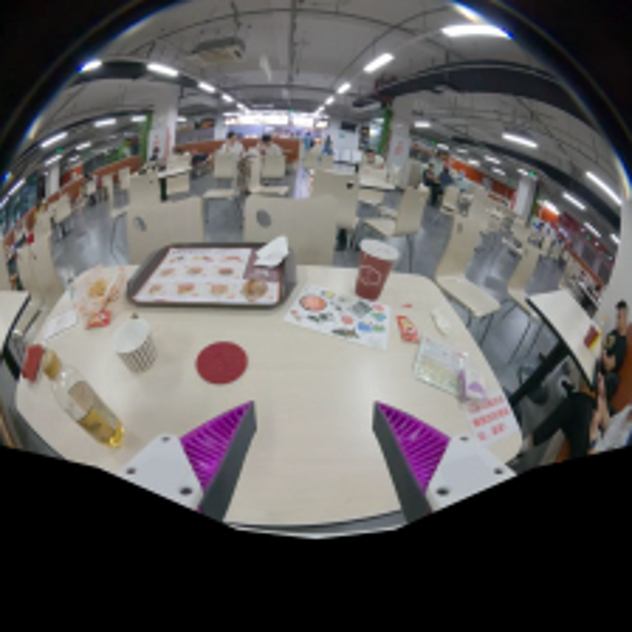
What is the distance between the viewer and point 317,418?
1.105 ft

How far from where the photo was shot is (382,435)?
11.9 cm

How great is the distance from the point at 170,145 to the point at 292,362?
24.061 ft

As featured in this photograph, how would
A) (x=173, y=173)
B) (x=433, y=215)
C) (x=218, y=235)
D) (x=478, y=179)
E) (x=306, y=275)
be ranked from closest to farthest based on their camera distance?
(x=306, y=275) < (x=173, y=173) < (x=218, y=235) < (x=433, y=215) < (x=478, y=179)

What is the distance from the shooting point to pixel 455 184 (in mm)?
5229

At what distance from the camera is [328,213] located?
0.881 m

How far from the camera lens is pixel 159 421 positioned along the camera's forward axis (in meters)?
0.282

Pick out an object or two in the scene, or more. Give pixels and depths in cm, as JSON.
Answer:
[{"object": "red cup", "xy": [376, 272], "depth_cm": 52.5}, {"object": "dark red round coaster", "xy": [221, 362], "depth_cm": 38.8}, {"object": "pale table", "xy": [297, 396], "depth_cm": 36.3}, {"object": "tray", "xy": [204, 275], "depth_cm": 56.5}]

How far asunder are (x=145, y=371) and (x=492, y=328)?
2507mm

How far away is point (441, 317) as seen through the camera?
56.5 centimetres

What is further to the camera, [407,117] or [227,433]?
[407,117]

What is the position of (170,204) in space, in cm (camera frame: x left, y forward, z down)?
(54.1, 72.1, -40.6)

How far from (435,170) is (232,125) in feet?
20.298

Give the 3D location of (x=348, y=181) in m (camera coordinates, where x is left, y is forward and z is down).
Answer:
(-0.227, 1.618, -0.976)

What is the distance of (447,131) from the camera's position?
5316mm

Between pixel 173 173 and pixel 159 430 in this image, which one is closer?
pixel 159 430

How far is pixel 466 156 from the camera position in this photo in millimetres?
5704

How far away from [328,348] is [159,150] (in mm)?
7334
